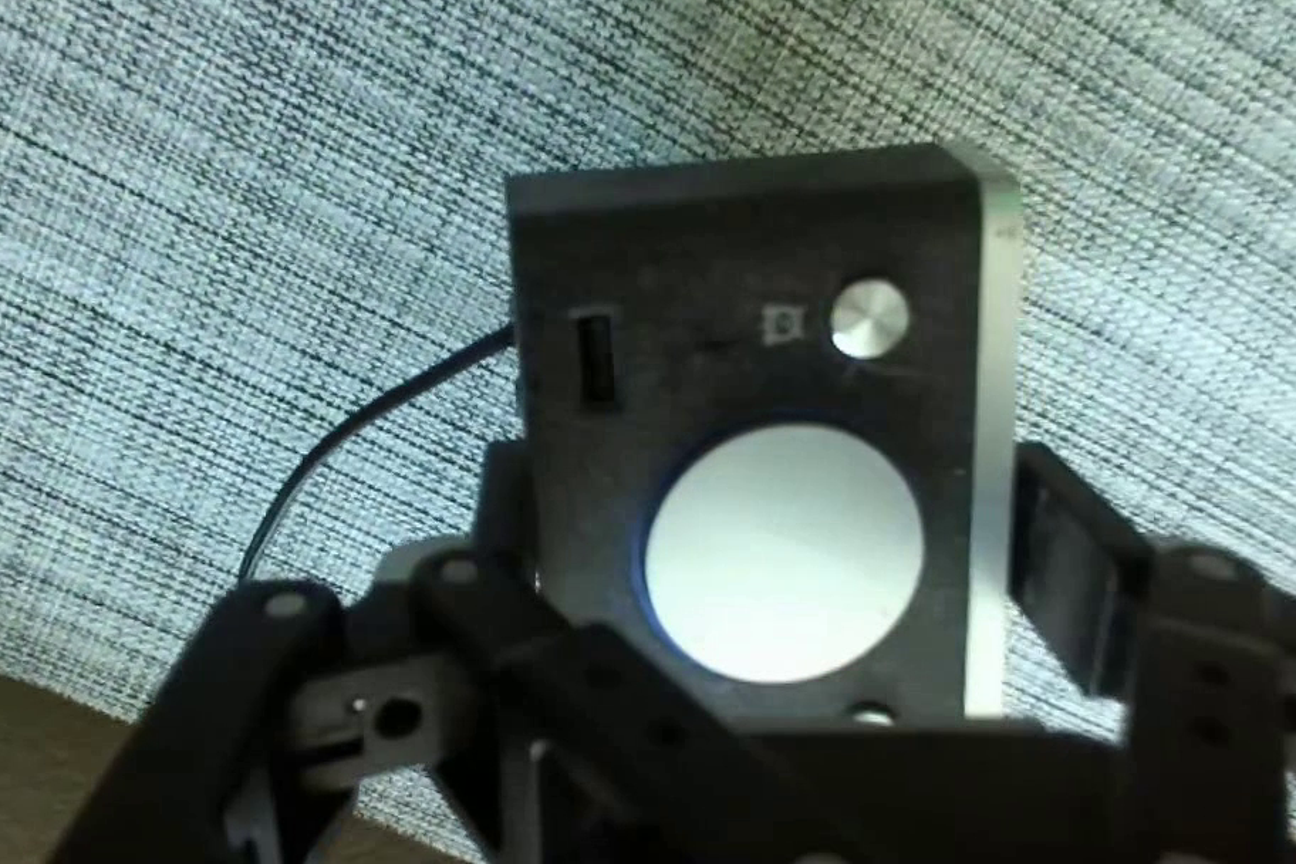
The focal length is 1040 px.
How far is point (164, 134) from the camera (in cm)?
22.0
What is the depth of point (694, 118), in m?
0.222
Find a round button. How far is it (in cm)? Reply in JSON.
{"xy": [786, 527], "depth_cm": 14.1}
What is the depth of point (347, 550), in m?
0.248
